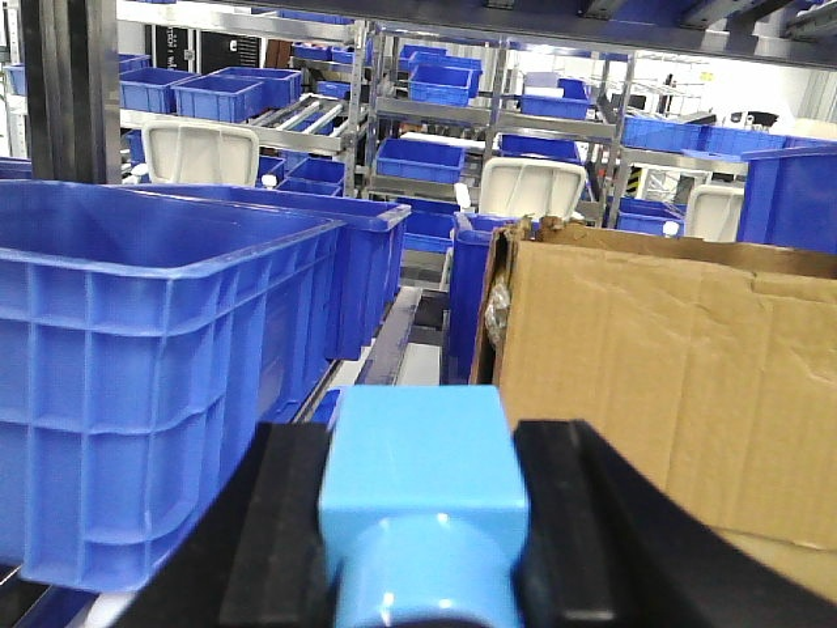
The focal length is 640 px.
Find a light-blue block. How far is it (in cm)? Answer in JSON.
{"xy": [425, 504], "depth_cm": 8.7}
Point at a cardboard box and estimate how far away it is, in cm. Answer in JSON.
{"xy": [693, 347], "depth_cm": 38.2}
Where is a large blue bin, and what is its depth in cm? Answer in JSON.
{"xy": [164, 321], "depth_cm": 30.2}
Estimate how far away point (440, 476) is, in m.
0.092
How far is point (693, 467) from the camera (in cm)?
39.2
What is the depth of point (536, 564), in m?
0.082
